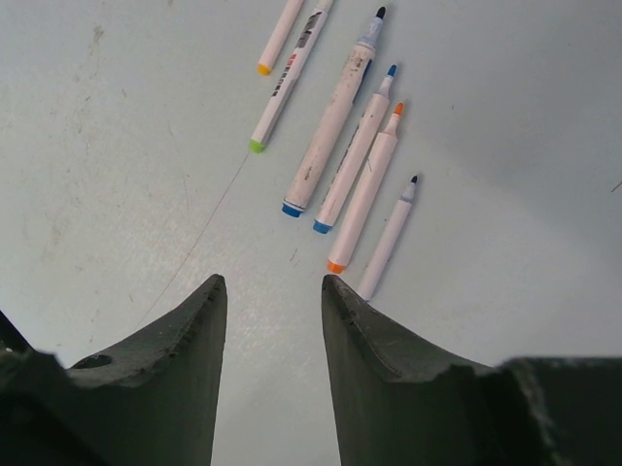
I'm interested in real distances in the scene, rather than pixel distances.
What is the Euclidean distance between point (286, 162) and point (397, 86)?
Straight line: 8.5 cm.
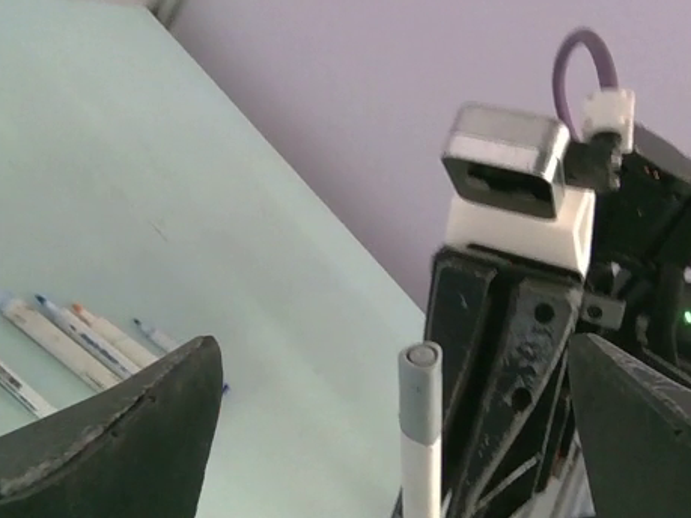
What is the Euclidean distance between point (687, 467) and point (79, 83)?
Straight line: 68.0 cm.
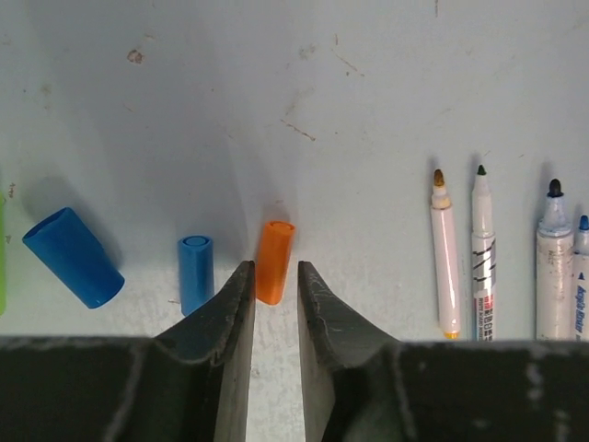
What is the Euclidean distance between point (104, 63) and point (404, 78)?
Straight line: 10.2 cm.
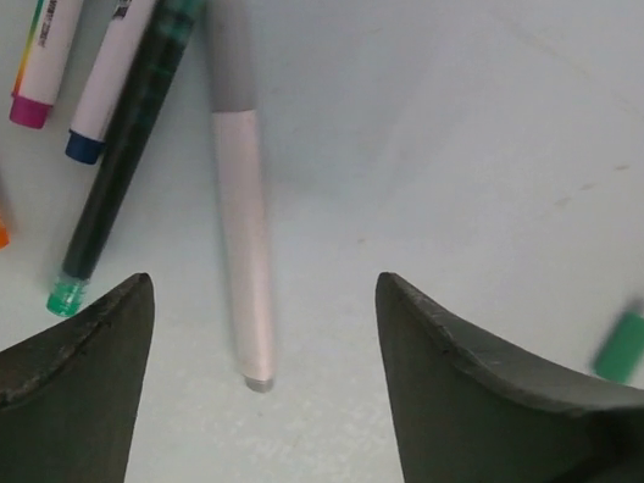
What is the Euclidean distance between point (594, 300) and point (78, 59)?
Straight line: 20.9 cm.
